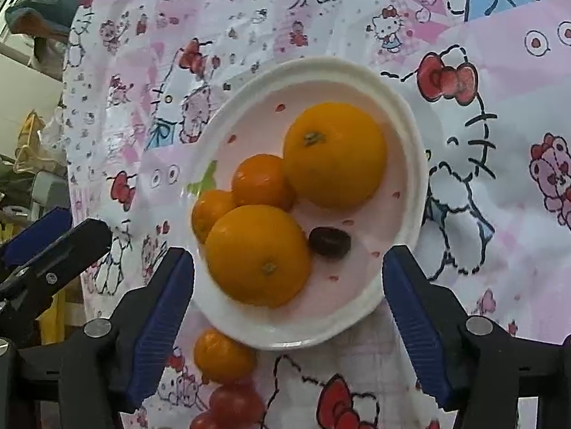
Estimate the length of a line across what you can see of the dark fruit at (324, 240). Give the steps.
Actual size ≈ 2.6 cm
Opposite edges: (308, 236), (350, 248)
Size in the image = √((350 - 308)² + (248 - 236)²) = 44 px
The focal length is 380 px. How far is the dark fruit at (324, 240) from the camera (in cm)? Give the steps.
Depth = focal length · actual size / size in the image = 380 · 2.6 / 44 = 22.5 cm
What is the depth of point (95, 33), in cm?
48.1
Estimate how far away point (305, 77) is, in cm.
27.1
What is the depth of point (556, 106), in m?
0.15
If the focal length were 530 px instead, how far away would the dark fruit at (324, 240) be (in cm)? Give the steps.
Depth = focal length · actual size / size in the image = 530 · 2.6 / 44 = 31.3 cm
